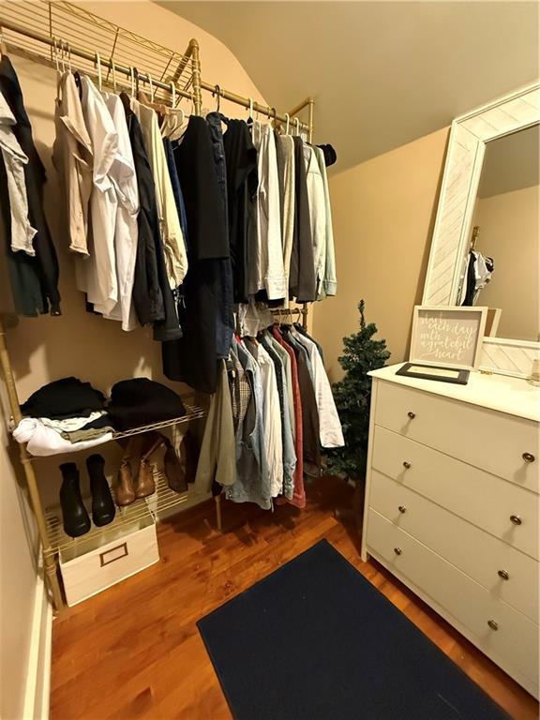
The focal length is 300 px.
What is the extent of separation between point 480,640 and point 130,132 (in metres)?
2.05

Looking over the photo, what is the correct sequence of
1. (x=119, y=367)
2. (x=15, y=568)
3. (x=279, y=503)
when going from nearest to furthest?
(x=15, y=568) → (x=119, y=367) → (x=279, y=503)

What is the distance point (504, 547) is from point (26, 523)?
5.61 ft

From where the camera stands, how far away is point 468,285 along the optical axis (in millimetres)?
1296

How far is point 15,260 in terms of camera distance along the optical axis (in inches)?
33.3

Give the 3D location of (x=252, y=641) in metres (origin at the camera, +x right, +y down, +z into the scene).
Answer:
(-0.07, 1.06, 1.12)

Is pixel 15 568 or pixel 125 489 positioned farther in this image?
pixel 125 489

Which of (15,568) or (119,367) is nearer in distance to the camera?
(15,568)

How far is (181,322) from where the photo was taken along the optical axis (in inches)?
45.0

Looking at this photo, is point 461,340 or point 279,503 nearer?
point 461,340

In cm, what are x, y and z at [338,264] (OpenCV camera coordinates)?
(43, -60, 187)

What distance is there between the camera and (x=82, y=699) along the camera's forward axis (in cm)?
96

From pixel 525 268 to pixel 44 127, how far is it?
6.30ft

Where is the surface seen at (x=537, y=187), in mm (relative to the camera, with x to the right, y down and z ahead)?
(978, -632, 1089)

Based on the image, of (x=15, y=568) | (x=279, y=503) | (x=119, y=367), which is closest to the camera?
(x=15, y=568)

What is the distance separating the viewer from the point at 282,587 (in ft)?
4.32

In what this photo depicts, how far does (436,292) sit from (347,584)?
138cm

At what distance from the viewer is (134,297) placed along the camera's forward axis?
0.95 metres

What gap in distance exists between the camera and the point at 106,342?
139 centimetres

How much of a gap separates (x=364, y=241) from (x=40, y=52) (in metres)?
1.58

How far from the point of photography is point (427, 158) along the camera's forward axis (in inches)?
54.1

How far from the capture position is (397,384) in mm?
1165

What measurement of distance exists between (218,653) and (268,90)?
8.30ft
